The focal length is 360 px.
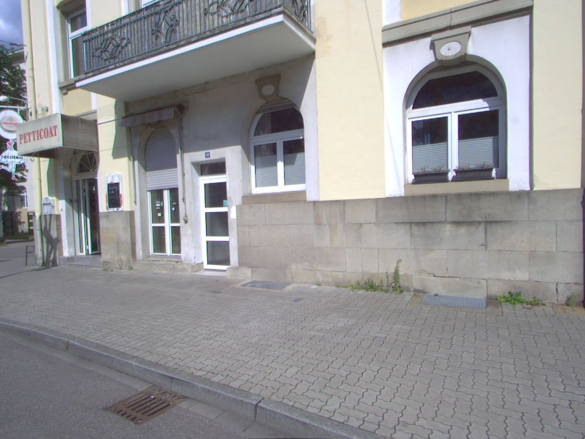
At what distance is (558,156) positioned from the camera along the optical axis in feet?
16.4

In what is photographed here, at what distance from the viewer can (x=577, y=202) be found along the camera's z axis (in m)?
4.83

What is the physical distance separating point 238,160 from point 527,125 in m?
5.08

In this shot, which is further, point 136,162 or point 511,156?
point 136,162

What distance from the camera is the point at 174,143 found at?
8756 mm

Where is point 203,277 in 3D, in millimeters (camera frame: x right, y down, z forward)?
(-1952, 1211, 7817)

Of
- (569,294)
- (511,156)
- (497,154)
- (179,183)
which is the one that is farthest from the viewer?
(179,183)

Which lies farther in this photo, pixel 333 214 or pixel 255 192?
pixel 255 192

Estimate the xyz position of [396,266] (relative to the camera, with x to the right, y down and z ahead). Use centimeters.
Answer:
(172, 75, 597)

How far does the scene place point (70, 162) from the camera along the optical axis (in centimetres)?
1074

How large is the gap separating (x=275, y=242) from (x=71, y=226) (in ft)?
24.2

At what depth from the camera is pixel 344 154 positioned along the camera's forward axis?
6413 millimetres

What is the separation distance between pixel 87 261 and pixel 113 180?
269 cm

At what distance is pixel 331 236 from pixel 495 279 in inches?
103

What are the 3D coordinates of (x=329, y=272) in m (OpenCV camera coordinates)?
(0.67, 0.92, 6.54)

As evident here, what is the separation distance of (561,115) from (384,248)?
3.00 meters

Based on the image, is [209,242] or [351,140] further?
[209,242]

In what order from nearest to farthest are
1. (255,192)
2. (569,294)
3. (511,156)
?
(569,294) → (511,156) → (255,192)

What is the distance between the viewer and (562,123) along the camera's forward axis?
16.3 feet

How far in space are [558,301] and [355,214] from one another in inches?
122

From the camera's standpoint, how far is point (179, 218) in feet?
29.0

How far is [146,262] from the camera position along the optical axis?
8850mm

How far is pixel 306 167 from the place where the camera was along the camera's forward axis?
7.07 metres
